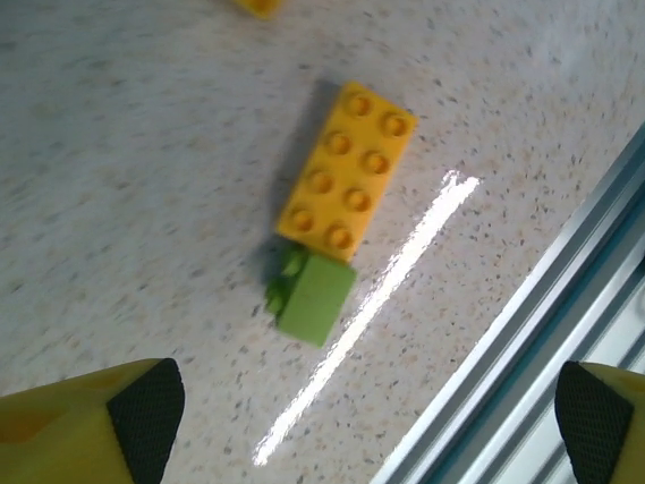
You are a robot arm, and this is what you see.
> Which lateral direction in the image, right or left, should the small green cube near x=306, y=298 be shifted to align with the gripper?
right
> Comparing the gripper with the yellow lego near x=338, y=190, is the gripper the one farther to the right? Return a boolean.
true
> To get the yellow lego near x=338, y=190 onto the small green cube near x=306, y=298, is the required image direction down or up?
down
